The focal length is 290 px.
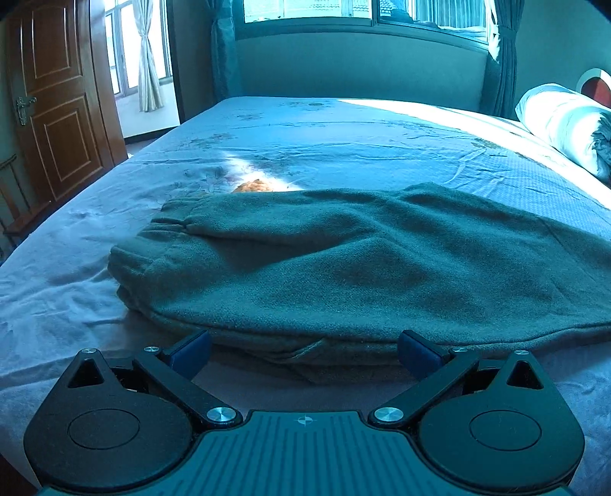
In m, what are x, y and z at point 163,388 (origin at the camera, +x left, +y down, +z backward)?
(0.041, 0.036, -0.070)

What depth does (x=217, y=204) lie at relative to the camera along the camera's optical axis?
0.917ft

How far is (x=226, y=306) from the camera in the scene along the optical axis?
188mm

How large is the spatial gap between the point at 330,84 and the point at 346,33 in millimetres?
351

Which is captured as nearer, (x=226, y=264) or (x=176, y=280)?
(x=176, y=280)

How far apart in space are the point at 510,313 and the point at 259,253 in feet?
0.730

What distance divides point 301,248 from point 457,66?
184.4 centimetres

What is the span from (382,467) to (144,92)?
152.87 inches

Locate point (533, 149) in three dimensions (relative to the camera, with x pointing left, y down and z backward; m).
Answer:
(-0.701, -0.355, -0.614)

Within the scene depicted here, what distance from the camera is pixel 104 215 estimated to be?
36.0 centimetres

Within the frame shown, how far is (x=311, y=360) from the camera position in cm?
15.9

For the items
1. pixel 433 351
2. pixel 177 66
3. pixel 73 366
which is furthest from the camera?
pixel 177 66

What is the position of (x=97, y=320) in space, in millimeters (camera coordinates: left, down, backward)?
(188, 50, -205)

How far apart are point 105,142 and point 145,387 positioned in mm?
2427

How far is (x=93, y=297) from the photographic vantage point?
0.748 ft

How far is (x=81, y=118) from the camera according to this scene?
4.502 ft

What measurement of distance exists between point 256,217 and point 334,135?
0.399 metres

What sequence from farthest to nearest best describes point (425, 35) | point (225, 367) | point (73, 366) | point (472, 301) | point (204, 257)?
point (425, 35), point (204, 257), point (472, 301), point (225, 367), point (73, 366)

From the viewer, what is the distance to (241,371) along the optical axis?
0.565 feet

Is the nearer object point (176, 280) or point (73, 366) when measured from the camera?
point (73, 366)

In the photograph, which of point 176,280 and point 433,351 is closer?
point 433,351

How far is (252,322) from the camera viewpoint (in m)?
0.169

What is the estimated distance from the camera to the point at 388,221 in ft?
0.934
